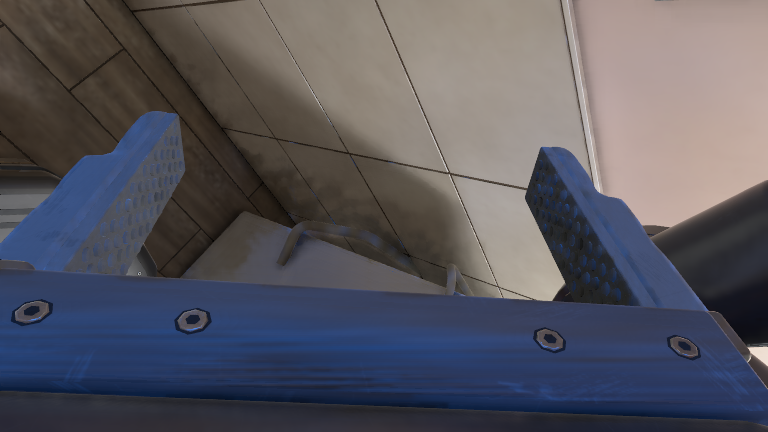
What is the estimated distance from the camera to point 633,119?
1.872 ft

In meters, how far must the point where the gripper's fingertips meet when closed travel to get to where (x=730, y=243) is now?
0.192

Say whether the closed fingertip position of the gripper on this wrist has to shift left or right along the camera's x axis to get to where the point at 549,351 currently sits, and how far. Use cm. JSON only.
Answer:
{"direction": "right", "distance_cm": 3.0}

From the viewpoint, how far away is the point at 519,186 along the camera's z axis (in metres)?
0.773

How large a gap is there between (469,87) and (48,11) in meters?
0.893

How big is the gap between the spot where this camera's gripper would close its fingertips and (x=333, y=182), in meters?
1.027

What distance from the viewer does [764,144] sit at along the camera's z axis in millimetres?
502

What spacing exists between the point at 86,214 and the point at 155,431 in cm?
6.8

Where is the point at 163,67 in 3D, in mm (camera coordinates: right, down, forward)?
(-522, -352, 1211)

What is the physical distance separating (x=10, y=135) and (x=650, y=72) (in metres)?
1.137

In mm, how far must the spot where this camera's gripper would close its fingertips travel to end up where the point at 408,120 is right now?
669

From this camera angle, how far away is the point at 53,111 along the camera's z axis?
1069 mm

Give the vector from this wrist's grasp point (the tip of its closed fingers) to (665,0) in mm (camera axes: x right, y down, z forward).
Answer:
(244, -163, 267)

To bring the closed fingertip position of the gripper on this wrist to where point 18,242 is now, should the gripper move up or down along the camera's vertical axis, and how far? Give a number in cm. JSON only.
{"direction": "down", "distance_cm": 2.3}

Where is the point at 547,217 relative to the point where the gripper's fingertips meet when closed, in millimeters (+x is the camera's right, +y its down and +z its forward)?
(55, 19, -12)

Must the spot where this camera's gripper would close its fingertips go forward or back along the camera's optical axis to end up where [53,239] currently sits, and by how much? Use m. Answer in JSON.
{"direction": "back", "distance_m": 0.064}

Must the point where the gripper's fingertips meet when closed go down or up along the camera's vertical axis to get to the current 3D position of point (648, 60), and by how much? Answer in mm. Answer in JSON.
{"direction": "up", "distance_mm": 136}

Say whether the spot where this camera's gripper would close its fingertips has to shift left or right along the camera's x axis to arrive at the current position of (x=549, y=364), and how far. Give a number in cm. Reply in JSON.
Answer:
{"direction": "right", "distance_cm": 3.0}

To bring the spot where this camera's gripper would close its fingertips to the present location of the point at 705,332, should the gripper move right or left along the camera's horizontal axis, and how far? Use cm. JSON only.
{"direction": "right", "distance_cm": 5.7}

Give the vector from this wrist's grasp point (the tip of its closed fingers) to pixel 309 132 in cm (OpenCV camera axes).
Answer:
(-14.8, -15.5, 89.8)
